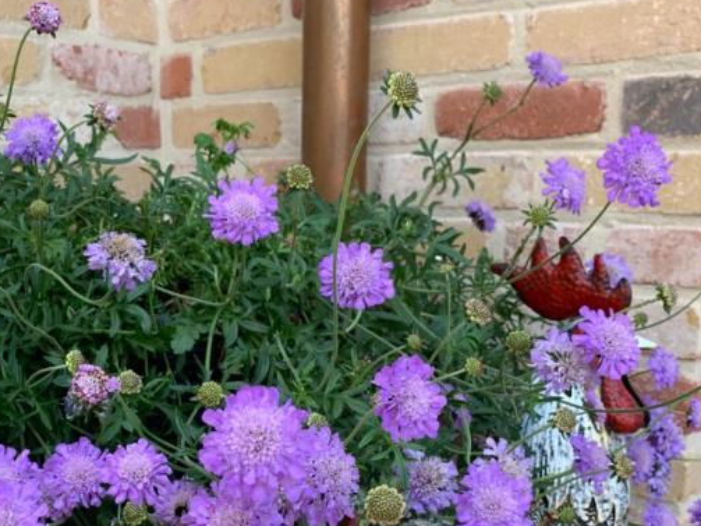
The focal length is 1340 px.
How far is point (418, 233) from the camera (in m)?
1.471
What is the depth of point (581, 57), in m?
1.686
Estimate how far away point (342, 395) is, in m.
1.222
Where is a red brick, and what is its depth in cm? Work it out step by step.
Position in the image: (530, 116)
Endpoints: (436, 117), (604, 108)
Apparent span = √((604 - 436)² + (117 - 108)²) = 168 px
True span ≈ 21.6 cm
Depth = focal length × true span / apparent span = 1340 × 21.6 / 168 = 172.3 cm
